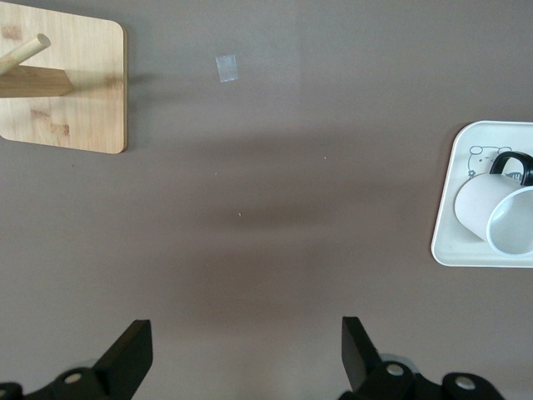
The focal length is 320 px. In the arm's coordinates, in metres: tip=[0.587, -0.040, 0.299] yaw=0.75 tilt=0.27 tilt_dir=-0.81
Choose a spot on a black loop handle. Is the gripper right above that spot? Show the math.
Black loop handle: pixel (498, 170)
Going straight down, the gripper lands at: (260, 172)
Error right in the picture ~ 0.325 m
Error up in the picture ~ -0.001 m
Picture right, in the arm's axes = (cos(yaw), sin(yaw)) = (cos(0.75), sin(0.75)) = (0.732, 0.682)
Picture up, in the arm's axes = (-sin(yaw), cos(yaw)) = (-0.682, 0.732)
Move = error right * picture right + error up * picture up = 0.325 * (0.732, 0.682) + (-0.001) * (-0.682, 0.732) = (0.239, 0.221) m
New position = tip + move = (0.587, -0.040) + (0.239, 0.221) = (0.826, 0.181) m
Length of the move = sqrt(0.239**2 + 0.221**2) = 0.326 m
Lined up (within 0.02 m)? 0.326 >= 0.02, so no
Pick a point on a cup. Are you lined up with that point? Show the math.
Cup: pixel (493, 202)
Going straight down, the gripper lands at: (260, 172)
Error right in the picture ~ 0.287 m
Error up in the picture ~ -0.025 m
Picture right, in the arm's axes = (cos(yaw), sin(yaw)) = (cos(0.75), sin(0.75)) = (0.732, 0.682)
Picture up, in the arm's axes = (-sin(yaw), cos(yaw)) = (-0.682, 0.732)
Move = error right * picture right + error up * picture up = 0.287 * (0.732, 0.682) + (-0.025) * (-0.682, 0.732) = (0.227, 0.177) m
New position = tip + move = (0.587, -0.040) + (0.227, 0.177) = (0.814, 0.137) m
Length of the move = sqrt(0.227**2 + 0.177**2) = 0.288 m
Lined up (within 0.02 m)? 0.288 >= 0.02, so no
